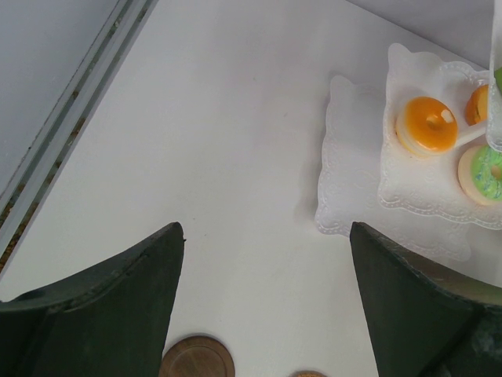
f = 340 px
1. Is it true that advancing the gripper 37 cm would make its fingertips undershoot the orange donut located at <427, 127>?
no
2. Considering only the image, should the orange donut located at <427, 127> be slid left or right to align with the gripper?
left
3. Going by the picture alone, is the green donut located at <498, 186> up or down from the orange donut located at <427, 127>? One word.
down
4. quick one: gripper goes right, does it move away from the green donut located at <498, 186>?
no
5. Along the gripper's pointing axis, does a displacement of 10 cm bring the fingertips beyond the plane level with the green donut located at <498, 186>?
no
